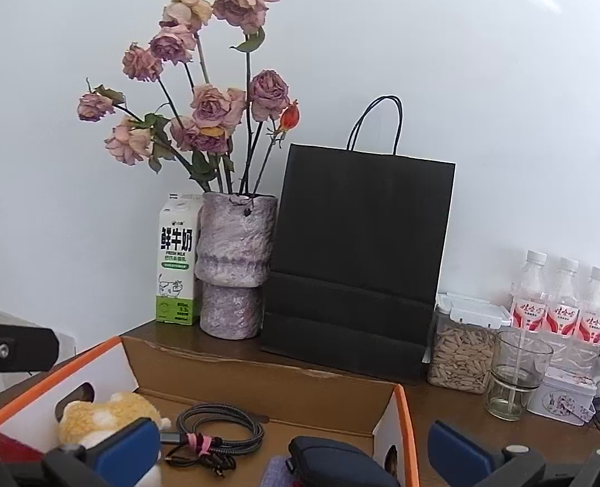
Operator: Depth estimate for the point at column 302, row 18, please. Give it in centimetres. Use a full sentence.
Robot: Relative to the camera, the point at column 302, row 18 sits at a depth of 71.3 cm.
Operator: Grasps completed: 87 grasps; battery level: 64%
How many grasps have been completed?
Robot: 87 grasps
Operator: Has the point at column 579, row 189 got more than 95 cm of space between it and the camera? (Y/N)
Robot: N.
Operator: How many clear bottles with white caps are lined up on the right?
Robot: Three bottles
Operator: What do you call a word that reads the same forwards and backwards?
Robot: A palindrome
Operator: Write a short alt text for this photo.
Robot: A vase of dried flowers and a black paper bag stand behind an open box on a brown table.
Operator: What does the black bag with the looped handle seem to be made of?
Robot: It seems to be made of thick paper.
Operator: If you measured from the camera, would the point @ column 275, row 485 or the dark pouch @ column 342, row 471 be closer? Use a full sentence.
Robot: Checking the point @ column 275, row 485 against the dark pouch @ column 342, row 471, the one with less depth is the dark pouch.
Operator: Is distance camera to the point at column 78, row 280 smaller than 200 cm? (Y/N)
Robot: Y.
